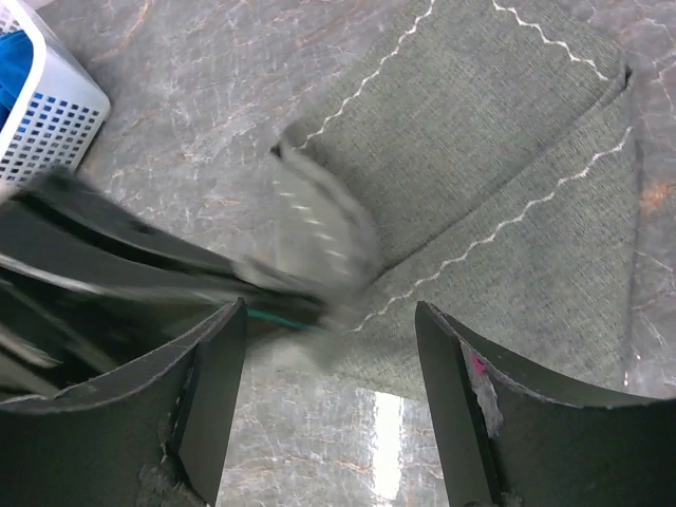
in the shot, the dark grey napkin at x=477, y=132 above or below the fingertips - Above.
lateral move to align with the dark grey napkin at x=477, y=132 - 0.105 m to the right.
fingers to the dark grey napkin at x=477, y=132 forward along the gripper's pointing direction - 0.176 m.
